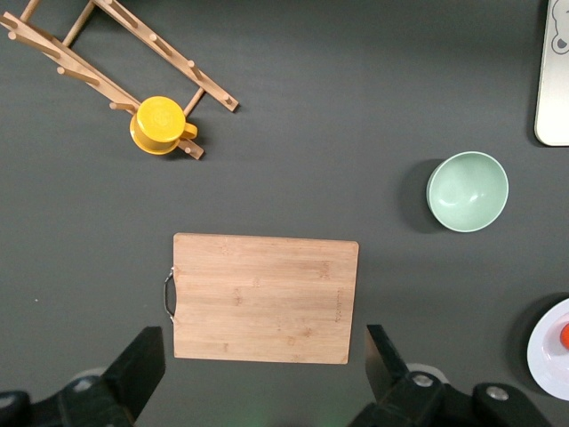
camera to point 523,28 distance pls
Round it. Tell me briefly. It's 58 cm away.
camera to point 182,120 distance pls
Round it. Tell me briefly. It's 50 cm away.
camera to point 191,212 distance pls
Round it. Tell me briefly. It's 62 cm away.
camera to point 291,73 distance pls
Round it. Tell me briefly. It's 58 cm away.
